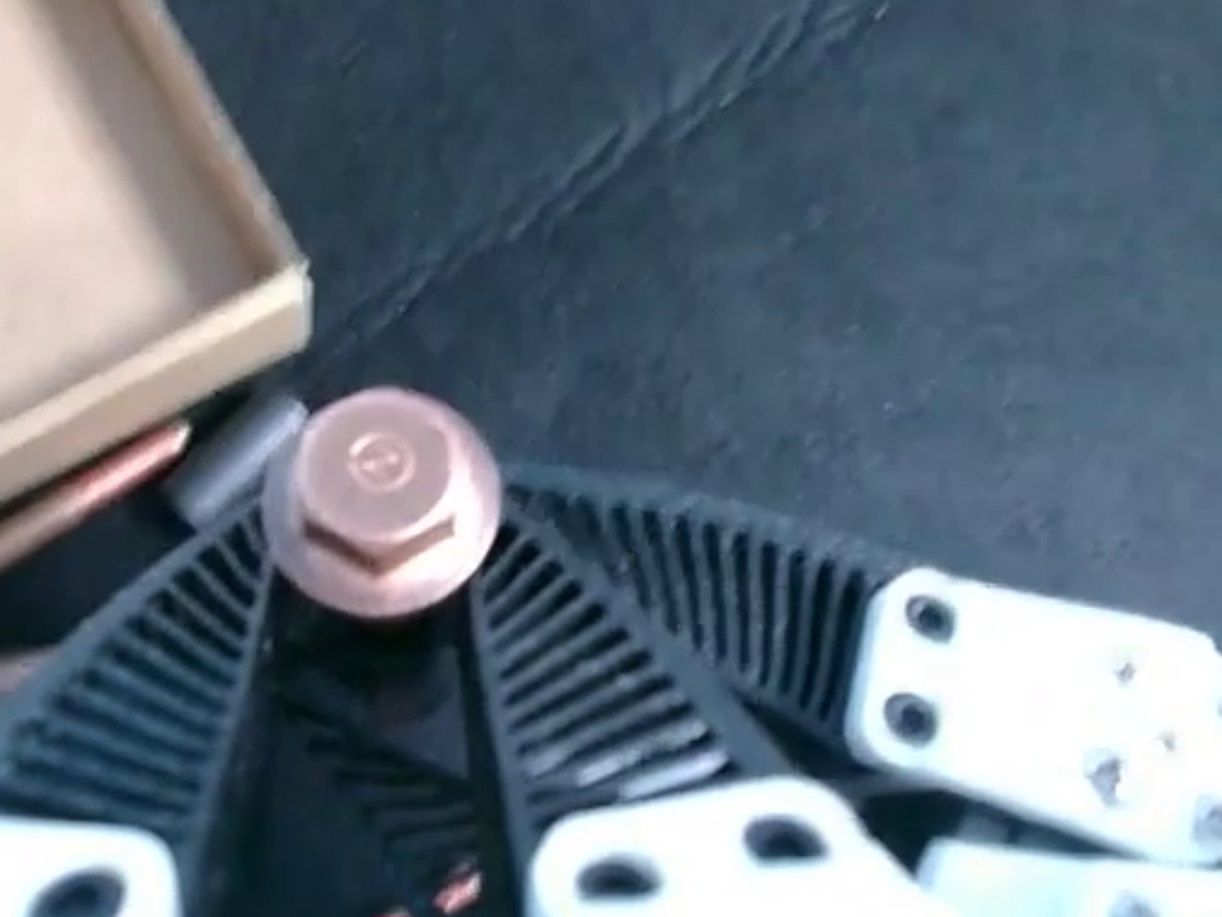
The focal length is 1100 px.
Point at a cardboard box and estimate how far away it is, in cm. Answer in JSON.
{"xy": [52, 429], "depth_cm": 22.0}
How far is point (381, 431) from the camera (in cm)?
10.5
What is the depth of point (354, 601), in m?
0.103
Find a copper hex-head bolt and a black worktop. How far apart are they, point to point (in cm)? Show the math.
Copper hex-head bolt: pixel (381, 489), depth ≈ 10.1 cm
Black worktop: pixel (804, 134), depth ≈ 30.8 cm
Difference in the image plane ≈ 12.5 cm
Depth difference = 30.8 - 10.1 = 20.7 cm
Distance = √(difference in the image plane² + depth difference²) = √(12.5² + 20.7²) = 24.2 cm
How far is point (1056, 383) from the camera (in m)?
0.294
